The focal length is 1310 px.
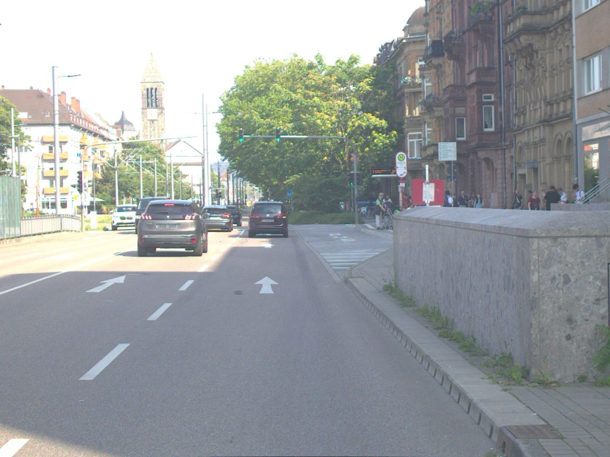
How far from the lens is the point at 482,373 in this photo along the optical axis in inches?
428

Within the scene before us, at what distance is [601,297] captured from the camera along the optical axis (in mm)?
10067

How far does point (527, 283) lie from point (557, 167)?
168ft

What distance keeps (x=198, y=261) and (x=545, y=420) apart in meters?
24.8

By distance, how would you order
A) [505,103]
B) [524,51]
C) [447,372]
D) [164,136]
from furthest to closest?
[164,136]
[505,103]
[524,51]
[447,372]

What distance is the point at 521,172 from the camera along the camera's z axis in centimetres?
7186

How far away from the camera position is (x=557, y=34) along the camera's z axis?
199 ft

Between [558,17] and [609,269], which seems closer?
[609,269]

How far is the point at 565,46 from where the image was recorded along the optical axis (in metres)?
59.6

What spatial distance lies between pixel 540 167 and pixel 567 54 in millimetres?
6880

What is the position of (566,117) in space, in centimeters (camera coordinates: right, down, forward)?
(1179, -500, 5900)

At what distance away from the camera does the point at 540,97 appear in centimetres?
6431

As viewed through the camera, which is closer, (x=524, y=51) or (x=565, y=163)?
(x=565, y=163)

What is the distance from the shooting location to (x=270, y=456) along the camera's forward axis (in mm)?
8036

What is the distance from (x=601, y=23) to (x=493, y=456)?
156ft

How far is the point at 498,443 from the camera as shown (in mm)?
8442

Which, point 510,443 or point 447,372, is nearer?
point 510,443

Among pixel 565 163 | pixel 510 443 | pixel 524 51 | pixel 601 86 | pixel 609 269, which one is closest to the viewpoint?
pixel 510 443

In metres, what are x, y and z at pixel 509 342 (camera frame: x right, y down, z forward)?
(1.78, 0.99, 11.38)

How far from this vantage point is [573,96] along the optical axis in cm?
5790

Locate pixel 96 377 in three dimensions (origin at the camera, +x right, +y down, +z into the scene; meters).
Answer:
(-1.84, 1.31, 11.52)

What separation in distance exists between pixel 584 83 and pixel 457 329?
144ft

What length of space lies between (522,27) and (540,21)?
336 cm
